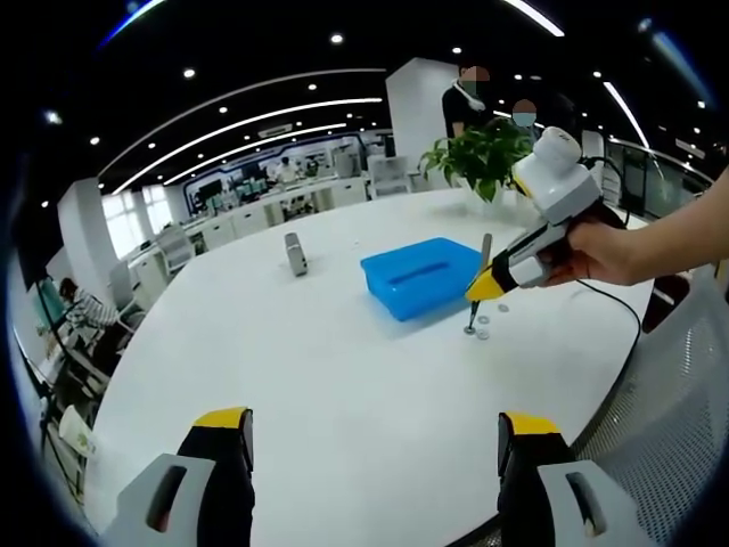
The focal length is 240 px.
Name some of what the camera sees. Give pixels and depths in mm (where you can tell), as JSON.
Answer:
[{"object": "thin black cable", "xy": [621, 301]}, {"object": "rounded white housing", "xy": [560, 171], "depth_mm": 133}]

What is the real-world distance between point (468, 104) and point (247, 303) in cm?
167.6

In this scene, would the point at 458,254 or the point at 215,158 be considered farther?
the point at 215,158

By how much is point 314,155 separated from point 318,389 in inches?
219.18

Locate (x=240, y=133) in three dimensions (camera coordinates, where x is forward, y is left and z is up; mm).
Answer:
(3754, 3000, 3568)

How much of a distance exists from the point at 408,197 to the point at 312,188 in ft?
6.401

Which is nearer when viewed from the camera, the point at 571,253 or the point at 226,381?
the point at 571,253

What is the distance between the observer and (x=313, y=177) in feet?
14.929

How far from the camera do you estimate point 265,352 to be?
11.88 inches

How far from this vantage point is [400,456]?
169mm

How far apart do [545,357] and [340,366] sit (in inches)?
9.53

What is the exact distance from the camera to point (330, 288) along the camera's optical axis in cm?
42.6

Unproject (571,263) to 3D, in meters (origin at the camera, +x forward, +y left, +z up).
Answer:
(0.186, -0.199, 0.033)

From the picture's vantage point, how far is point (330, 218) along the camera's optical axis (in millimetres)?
917

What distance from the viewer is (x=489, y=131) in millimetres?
545

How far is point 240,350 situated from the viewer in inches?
12.22

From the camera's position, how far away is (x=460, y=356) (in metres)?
0.255

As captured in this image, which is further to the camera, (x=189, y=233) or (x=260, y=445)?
(x=189, y=233)
